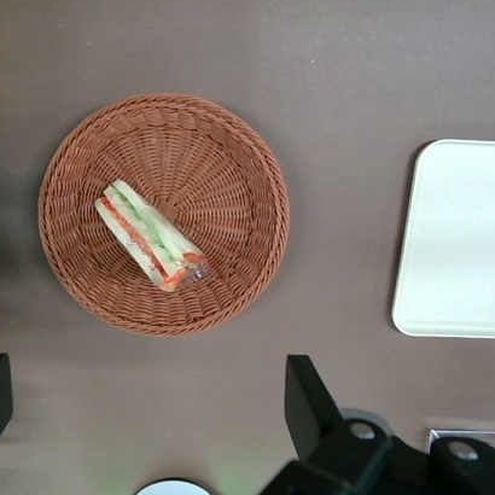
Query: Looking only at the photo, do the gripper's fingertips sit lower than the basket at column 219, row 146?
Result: Yes.
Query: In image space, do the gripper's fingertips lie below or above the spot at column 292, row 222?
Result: Below.
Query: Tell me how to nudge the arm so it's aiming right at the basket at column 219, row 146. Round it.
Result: Right: 0.05 metres, up: 0.06 metres.
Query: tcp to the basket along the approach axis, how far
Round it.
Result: 0.42 metres.
